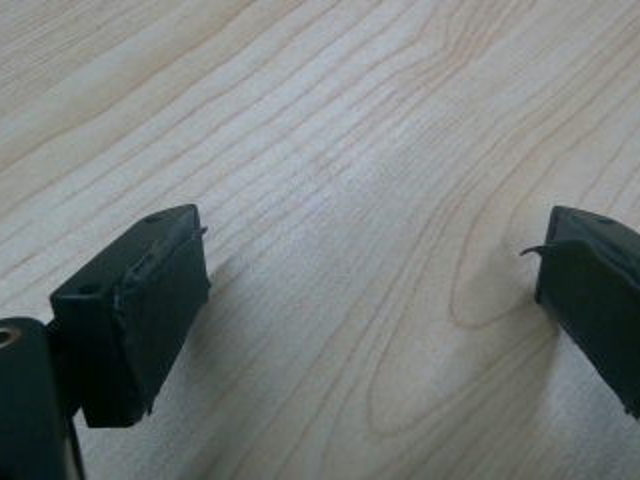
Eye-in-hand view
How far is the spot at pixel (61, 121) from where the picture was taken? Reply in plain English.
Looking through the camera, the spot at pixel (61, 121) is about 13.1 cm away.
Q: distance between the spot at pixel (385, 97) and the spot at pixel (61, 121)? Reply in plain English.
The direct distance between the spot at pixel (385, 97) and the spot at pixel (61, 121) works out to 9.6 cm.
At what distance from the camera does the spot at pixel (433, 373) appear? Reply in plain English.
The depth of the spot at pixel (433, 373) is 10.0 cm.
How far are the spot at pixel (185, 165) and the spot at pixel (299, 153) from each other? Reply in plain English.
The vector from the spot at pixel (185, 165) to the spot at pixel (299, 153) has a length of 3.2 cm.
how much further back is the spot at pixel (185, 165) compared to the spot at pixel (501, 385)
Reply in plain English.
The distance from the camera to the spot at pixel (185, 165) minus the distance to the spot at pixel (501, 385) comes out to 2.6 cm.
Depth of the spot at pixel (353, 161) from the viewer? Reply in plain English.
The camera is separated from the spot at pixel (353, 161) by 12.2 cm.
Let me know the depth of the spot at pixel (299, 153). Reply in plain English.
Looking through the camera, the spot at pixel (299, 153) is about 12.4 cm away.
